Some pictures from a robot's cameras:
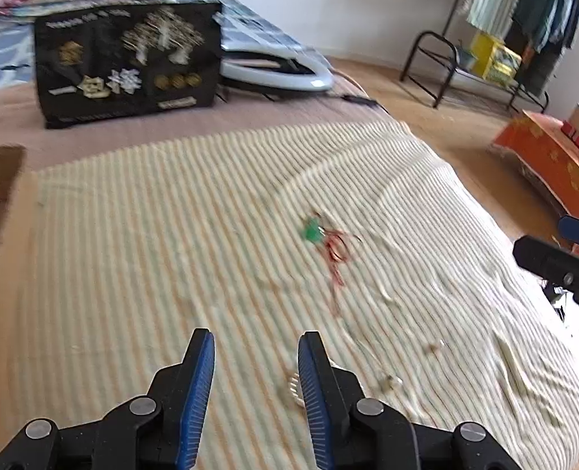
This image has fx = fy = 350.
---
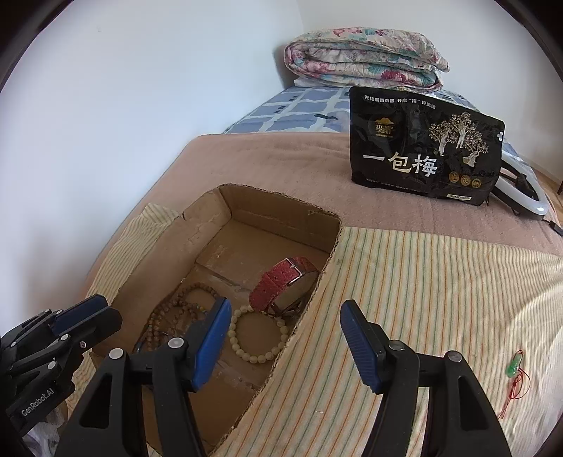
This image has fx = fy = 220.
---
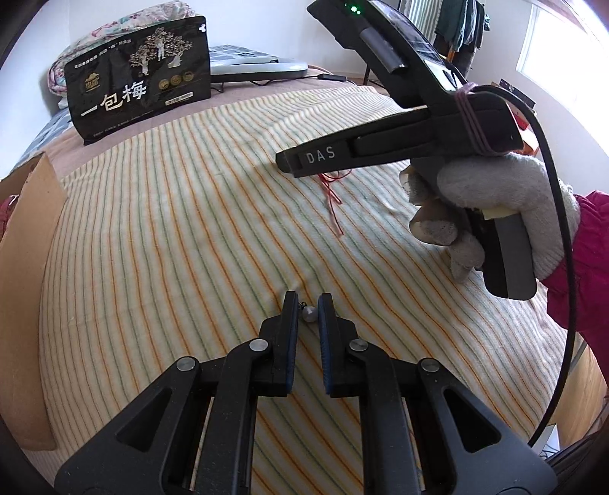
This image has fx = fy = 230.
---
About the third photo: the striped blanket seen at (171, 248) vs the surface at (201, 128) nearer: striped blanket seen at (171, 248)
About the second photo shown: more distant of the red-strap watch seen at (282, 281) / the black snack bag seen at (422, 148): black snack bag
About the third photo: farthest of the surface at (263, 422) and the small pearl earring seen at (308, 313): small pearl earring seen at (308, 313)
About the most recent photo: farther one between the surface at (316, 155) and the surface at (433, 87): surface at (316, 155)
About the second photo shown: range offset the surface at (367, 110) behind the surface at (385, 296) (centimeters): 3.0
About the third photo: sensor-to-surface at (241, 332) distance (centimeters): 11.2
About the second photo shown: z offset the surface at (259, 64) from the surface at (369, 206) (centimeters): 38.3
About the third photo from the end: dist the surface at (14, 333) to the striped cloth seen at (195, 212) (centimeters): 18.6
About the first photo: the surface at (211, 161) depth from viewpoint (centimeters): 35.9
